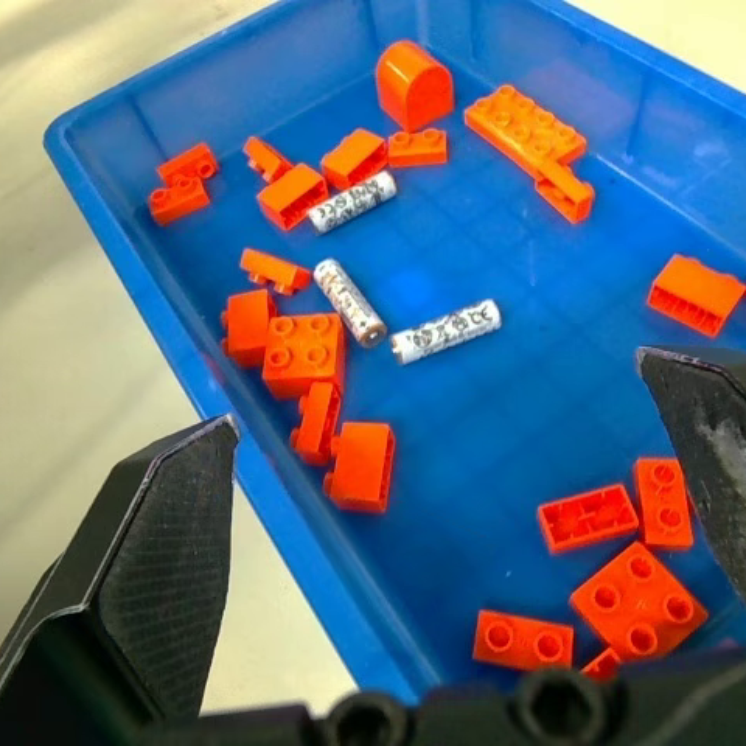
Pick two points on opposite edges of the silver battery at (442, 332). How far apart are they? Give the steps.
Real size: about 4.6 cm
Edges: (394, 351), (497, 312)
Size in the image = sqrt((497 - 394)^2 + (351 - 312)^2) = 110 px
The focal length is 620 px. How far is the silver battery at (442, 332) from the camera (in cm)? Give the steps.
Distance from the camera = focal length * real size / size in the image = 620 * 4.6 / 110 = 25.9 cm
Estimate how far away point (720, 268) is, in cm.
25.0
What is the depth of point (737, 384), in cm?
7.3
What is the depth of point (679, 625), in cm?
18.2
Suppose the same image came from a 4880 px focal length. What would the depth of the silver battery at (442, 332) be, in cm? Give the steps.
Distance from the camera = focal length * real size / size in the image = 4880 * 4.6 / 110 = 204.1 cm
